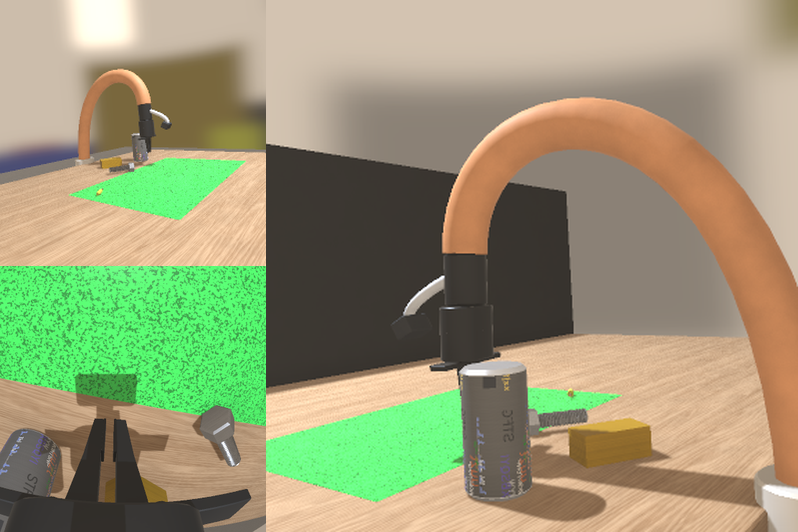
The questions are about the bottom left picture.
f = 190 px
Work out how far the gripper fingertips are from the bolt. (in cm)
Measured from the fingertips, the bolt is 10.2 cm away.
